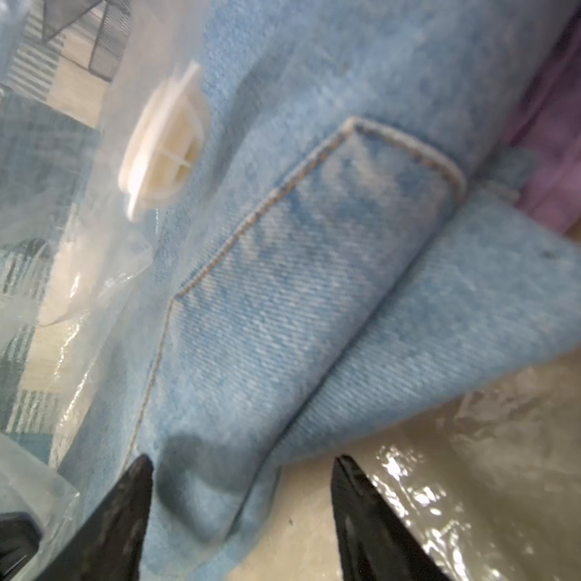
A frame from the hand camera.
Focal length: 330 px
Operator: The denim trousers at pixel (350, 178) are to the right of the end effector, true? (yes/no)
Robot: yes
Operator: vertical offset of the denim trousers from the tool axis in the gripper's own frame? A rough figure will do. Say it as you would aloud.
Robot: seventy-eight millimetres up
